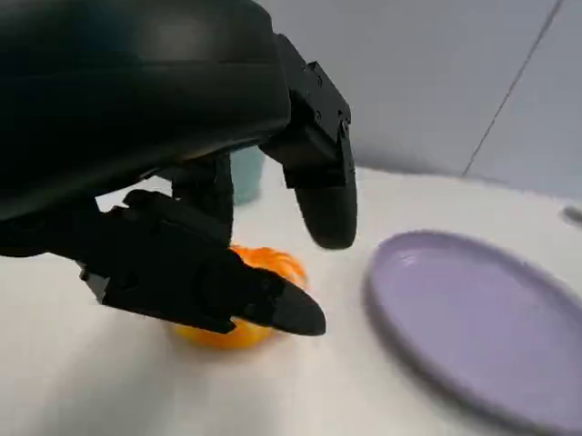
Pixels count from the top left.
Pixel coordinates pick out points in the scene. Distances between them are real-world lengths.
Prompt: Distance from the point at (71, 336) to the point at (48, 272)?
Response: The point at (48, 272) and the point at (71, 336) sit about 6.2 cm from each other.

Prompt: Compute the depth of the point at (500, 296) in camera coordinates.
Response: In camera coordinates, the point at (500, 296) has a depth of 31.0 cm.

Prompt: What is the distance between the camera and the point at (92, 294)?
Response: The point at (92, 294) has a depth from the camera of 24.1 cm.

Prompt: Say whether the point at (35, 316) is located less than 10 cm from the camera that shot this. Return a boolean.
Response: false

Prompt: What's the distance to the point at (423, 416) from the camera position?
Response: From the lens, the point at (423, 416) is about 21.1 cm away.

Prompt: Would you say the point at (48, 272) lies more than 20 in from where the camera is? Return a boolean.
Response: false

